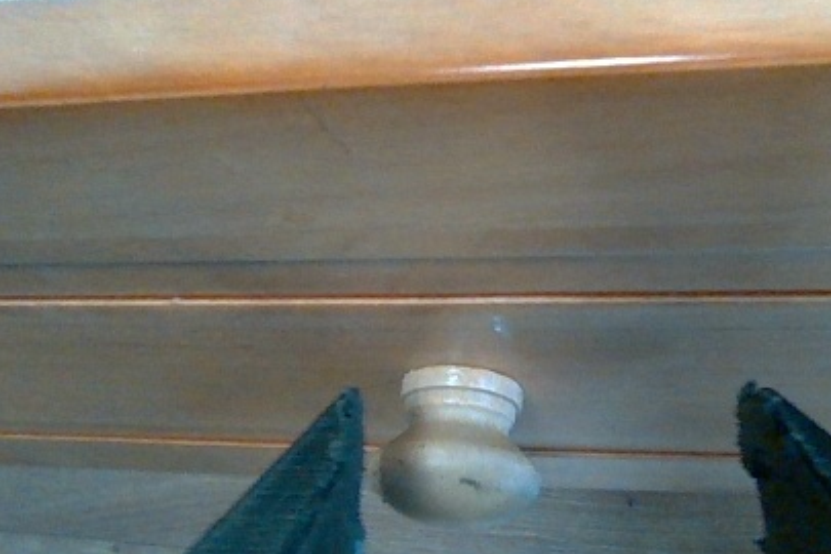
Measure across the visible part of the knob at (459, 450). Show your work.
Real size ≈ 2.1 cm
Endpoints: (459, 366), (459, 522)
Size in pixels = 522 - 366 = 156 px
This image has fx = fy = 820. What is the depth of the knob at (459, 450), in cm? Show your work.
Depth = focal length * real size / size in pixels = 820 * 2.1 / 156 = 11.0 cm
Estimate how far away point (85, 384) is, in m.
0.136
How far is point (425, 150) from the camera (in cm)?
7.4
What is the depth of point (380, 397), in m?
0.130
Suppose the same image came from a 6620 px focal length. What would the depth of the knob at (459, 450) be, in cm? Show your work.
Depth = focal length * real size / size in pixels = 6620 * 2.1 / 156 = 89.1 cm
